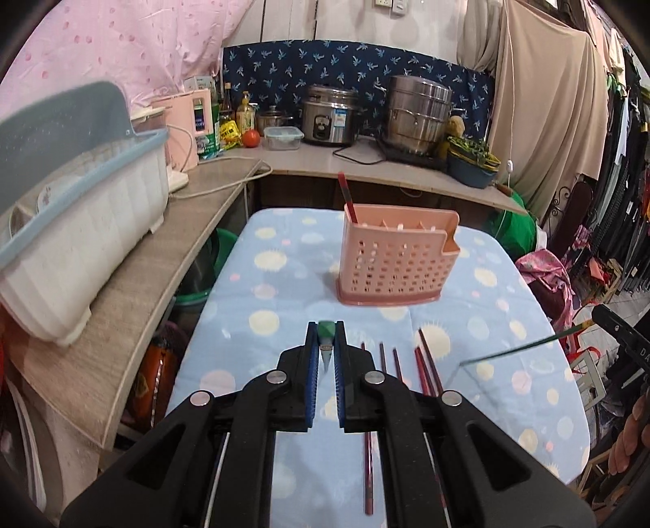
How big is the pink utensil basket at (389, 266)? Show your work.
Real span ≈ 15.7 cm
Opposite edges: (395, 305), (401, 206)
Apparent span = √((401 - 395)² + (305 - 206)²) = 99 px
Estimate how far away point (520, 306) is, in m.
0.400
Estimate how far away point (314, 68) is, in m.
0.947
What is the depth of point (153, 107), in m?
0.462
